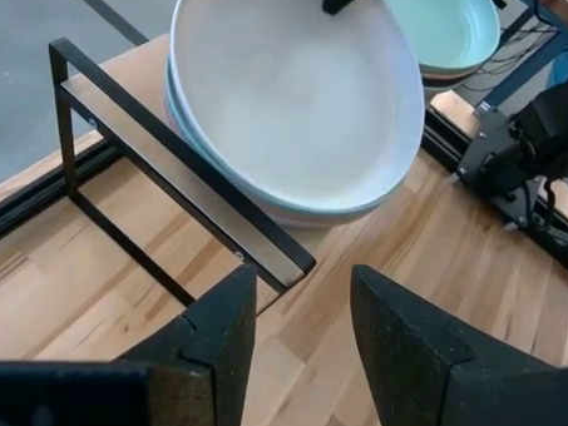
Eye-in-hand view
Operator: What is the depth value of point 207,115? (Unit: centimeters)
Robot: 25.0 centimeters
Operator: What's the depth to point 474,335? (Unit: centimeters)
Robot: 6.9 centimeters
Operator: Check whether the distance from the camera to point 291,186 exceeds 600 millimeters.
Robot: no
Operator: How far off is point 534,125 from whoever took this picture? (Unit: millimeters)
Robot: 509 millimeters
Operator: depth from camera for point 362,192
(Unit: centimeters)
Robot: 27.3 centimeters
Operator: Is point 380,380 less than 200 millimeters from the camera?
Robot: yes
